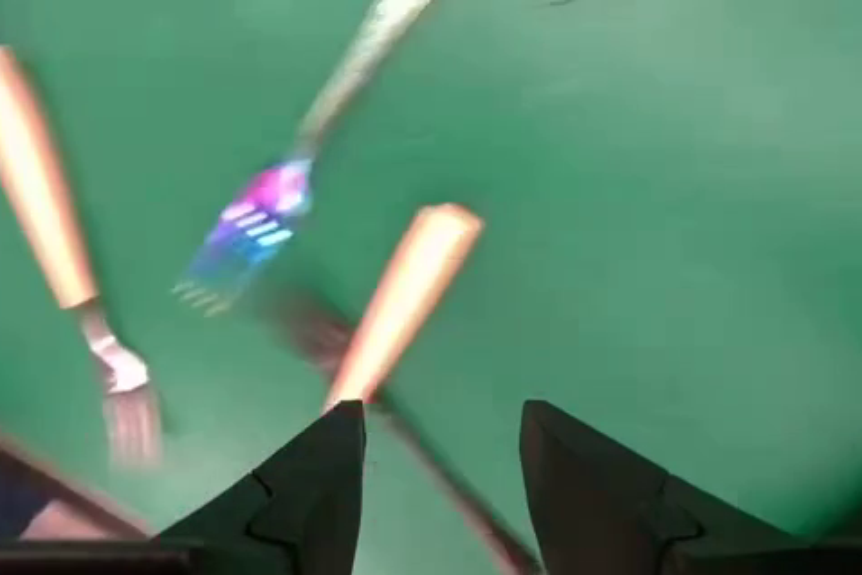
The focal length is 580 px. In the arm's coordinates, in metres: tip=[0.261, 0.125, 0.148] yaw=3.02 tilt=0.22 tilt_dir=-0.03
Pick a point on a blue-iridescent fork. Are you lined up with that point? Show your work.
Blue-iridescent fork: at (251, 233)
Where the gripper would land: (486, 240)
Error right in the picture ~ -0.105 m
Error up in the picture ~ -0.001 m
Picture right, in the arm's axes = (cos(yaw), sin(yaw)) = (cos(3.02), sin(3.02)) = (-0.993, 0.121)
Picture up, in the arm's axes = (-sin(yaw), cos(yaw)) = (-0.121, -0.993)
Move = error right * picture right + error up * picture up = -0.105 * (-0.993, 0.121) + (-0.001) * (-0.121, -0.993) = (0.104, -0.012) m
Target = tip + move = (0.261, 0.125) + (0.104, -0.012) = (0.365, 0.113) m
Distance to move = sqrt(0.104**2 + (-0.012)**2) = 0.105 m
Lined up (within 0.02 m)? 0.105 >= 0.02, so no
